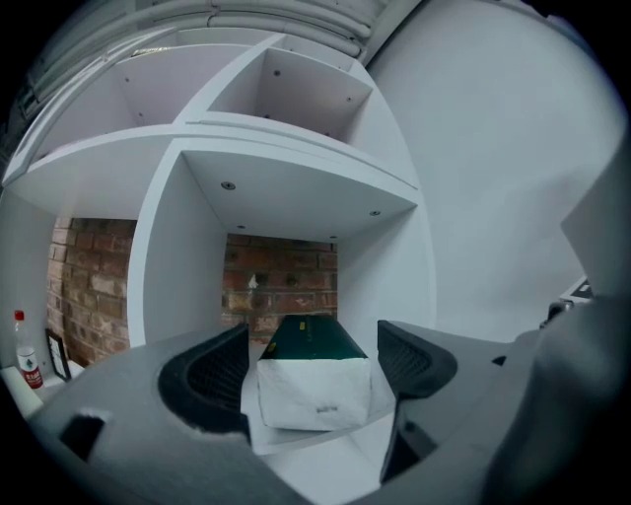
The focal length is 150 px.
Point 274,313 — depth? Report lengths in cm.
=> approx. 36.9 cm
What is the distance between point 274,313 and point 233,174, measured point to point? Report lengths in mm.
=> approx. 346 mm
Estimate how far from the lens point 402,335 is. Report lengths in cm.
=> approx. 5.7 cm
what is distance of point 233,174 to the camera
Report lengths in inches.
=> approx. 4.6 in
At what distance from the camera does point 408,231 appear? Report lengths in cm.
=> approx. 18.1 cm
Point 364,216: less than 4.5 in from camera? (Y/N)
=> N
